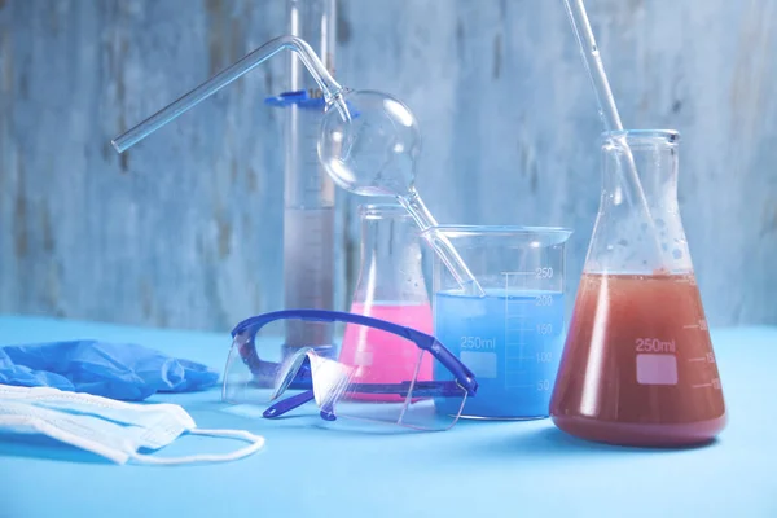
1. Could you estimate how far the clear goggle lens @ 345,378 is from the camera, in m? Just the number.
0.698
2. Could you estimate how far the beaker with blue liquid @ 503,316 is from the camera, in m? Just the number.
0.677
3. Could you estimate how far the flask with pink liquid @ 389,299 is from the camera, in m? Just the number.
0.733
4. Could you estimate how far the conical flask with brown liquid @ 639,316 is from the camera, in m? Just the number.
0.625
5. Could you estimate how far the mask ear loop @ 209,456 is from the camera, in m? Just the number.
0.598
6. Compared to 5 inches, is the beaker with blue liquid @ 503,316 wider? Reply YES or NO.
NO
